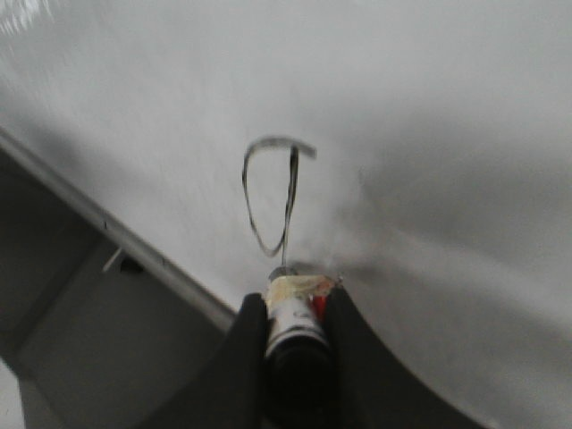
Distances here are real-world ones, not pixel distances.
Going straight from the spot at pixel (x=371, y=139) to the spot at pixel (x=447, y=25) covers 44mm.
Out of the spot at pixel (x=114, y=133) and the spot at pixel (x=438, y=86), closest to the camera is the spot at pixel (x=438, y=86).
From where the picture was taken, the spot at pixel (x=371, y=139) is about 157mm away.
